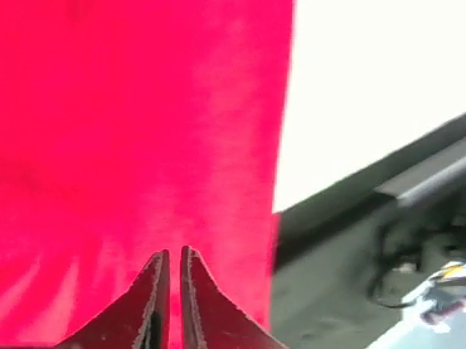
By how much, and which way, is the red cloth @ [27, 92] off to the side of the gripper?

Left by 5.1 centimeters

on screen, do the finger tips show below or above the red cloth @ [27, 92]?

Below

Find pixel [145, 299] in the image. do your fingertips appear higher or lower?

Higher

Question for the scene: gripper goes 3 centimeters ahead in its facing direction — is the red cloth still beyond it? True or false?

True

